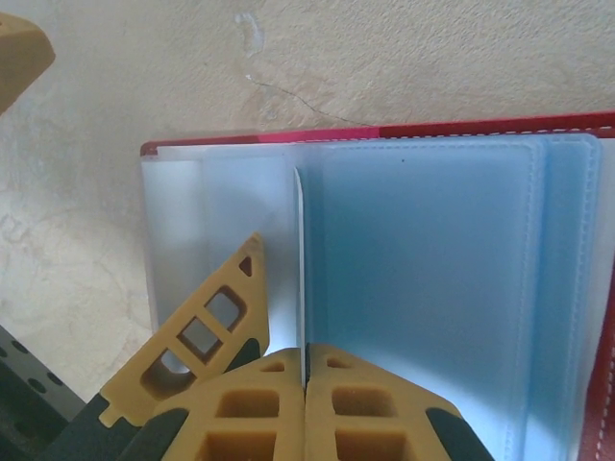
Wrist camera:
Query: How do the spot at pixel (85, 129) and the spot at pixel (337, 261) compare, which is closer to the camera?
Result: The spot at pixel (337, 261), I think.
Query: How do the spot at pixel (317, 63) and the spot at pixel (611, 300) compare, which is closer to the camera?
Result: The spot at pixel (611, 300), I think.
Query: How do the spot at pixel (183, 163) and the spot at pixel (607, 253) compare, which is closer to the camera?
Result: The spot at pixel (607, 253), I think.
